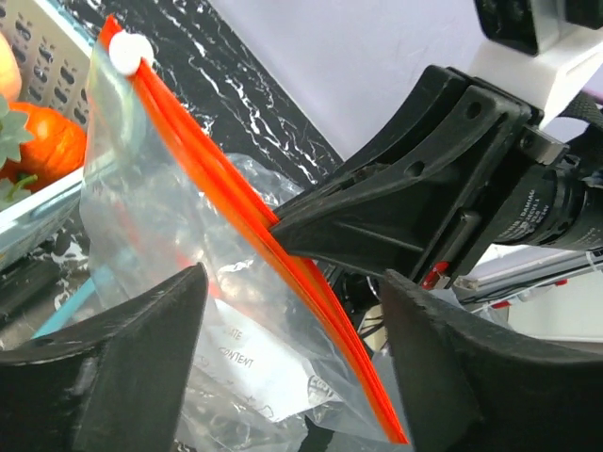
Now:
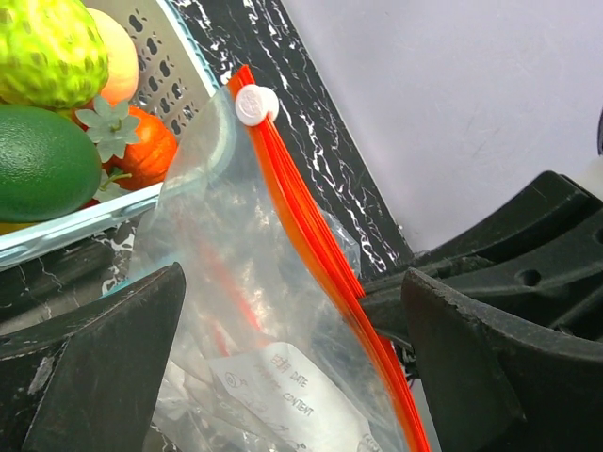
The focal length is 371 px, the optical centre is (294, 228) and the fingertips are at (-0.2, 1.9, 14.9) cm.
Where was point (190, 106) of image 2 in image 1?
[85, 87]
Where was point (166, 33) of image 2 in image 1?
[33, 12]
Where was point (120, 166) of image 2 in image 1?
[25, 171]
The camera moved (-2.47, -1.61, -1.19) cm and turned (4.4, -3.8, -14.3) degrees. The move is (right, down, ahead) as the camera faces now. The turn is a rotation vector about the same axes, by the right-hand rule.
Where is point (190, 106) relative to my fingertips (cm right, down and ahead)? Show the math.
Match in image 1: (85, 87)
Lens distortion: small
With the camera's turn undone = (85, 87) rotated by (-4.4, 3.8, 14.3) degrees = (156, 81)
Parallax in x = 156 - 190 = -34 px
Pixels from centre = 156 - 294 = -138 px
Depth = (focal length × move right - pixels from centre × move ahead) / parallax = (371 × (-2.47) - (-138) × (-1.19)) / (-34) = (-916.37 - 164.22) / (-34) = -1080.59 / (-34) = 31.8 cm
Right of the camera = (x - centre x) × depth / focal length = (190 - 294) × 31.8 / 371 = -8.9 cm
Down from the camera = (y - centre y) × depth / focal length = (106 - 228) × 31.8 / 371 = -10.5 cm
From the fingertips = (right, down, depth) - fingertips = (-8.9, -10.5, 31.8) - (-0.2, 1.9, 14.9) = (-8.7, -12.4, 16.9) cm
Between the fingers? no
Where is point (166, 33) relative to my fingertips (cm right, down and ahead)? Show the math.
Match in image 1: (33, 12)
Lens distortion: small
With the camera's turn undone = (33, 12) rotated by (-4.4, 3.8, 14.3) degrees = (130, 6)
Parallax in x = 130 - 166 = -36 px
Pixels from centre = 130 - 294 = -164 px
Depth = (focal length × move right - pixels from centre × move ahead) / parallax = (371 × (-2.47) - (-164) × (-1.19)) / (-36) = (-916.37 - 195.16) / (-36) = -1111.53 / (-36) = 30.9 cm
Right of the camera ≈ -10.8 cm
Down from the camera ≈ -16.6 cm
From the fingertips = (right, down, depth) - fingertips = (-10.8, -16.6, 30.9) - (-0.2, 1.9, 14.9) = (-10.6, -18.5, 16.0) cm
Between the fingers? no
